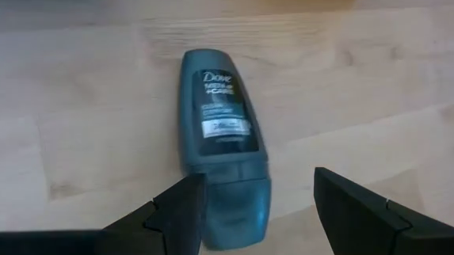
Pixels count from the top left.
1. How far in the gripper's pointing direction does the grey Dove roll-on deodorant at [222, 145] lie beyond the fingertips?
20 mm
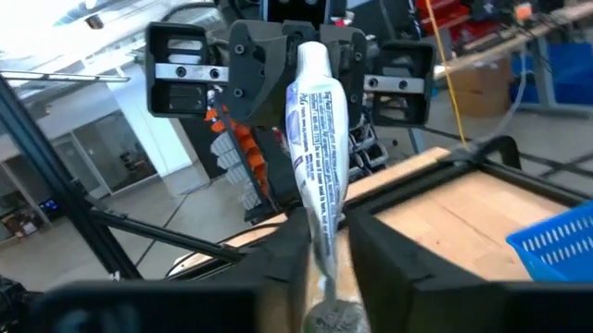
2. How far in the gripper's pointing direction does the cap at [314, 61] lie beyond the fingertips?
25 mm
